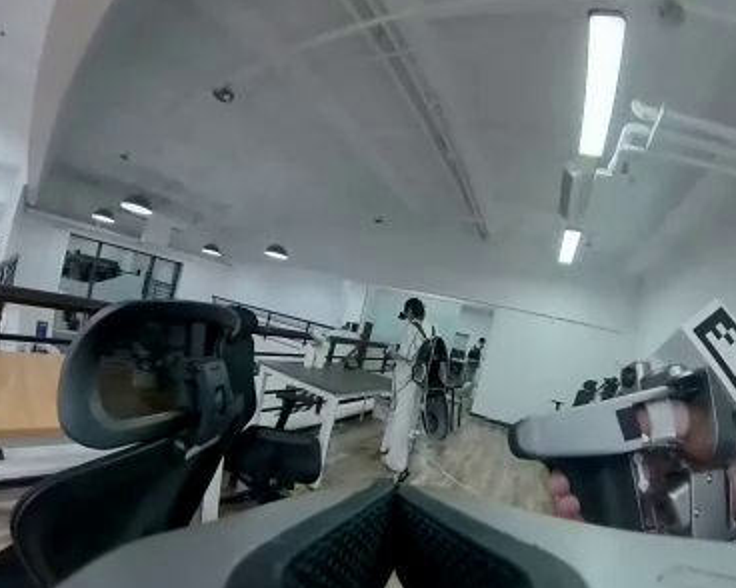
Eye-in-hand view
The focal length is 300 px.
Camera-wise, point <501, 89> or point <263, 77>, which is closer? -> point <501, 89>
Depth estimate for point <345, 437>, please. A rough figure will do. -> approx. 3.0 meters
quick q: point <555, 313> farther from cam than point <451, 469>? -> yes
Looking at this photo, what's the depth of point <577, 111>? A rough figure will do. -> approx. 2.2 meters
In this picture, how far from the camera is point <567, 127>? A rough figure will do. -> approx. 2.5 meters
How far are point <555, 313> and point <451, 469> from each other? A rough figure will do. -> approx. 3.6 meters
